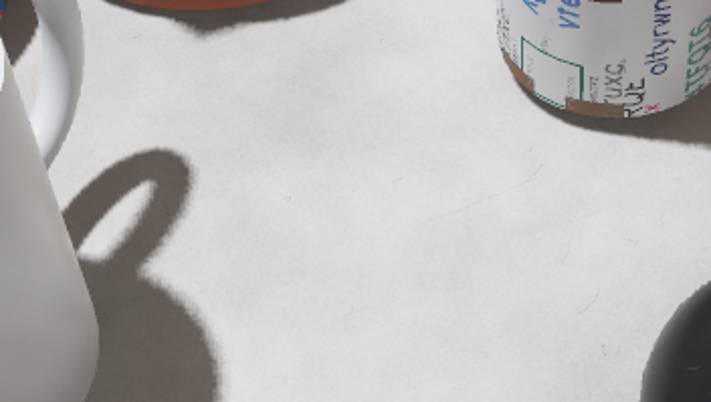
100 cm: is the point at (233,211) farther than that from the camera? nope
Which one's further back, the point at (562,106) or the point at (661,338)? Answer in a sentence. Of the two, the point at (562,106) and the point at (661,338), the farther is the point at (562,106).
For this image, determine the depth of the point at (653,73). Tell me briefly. The depth at the point at (653,73) is 47.5 cm.
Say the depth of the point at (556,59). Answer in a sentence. In camera coordinates, the point at (556,59) has a depth of 47.7 cm.
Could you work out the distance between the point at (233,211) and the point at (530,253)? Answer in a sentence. The point at (530,253) lies at a distance from the point at (233,211) of about 7.5 cm.
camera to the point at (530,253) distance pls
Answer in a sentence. In this image, the depth of the point at (530,253) is roughly 47.1 cm.
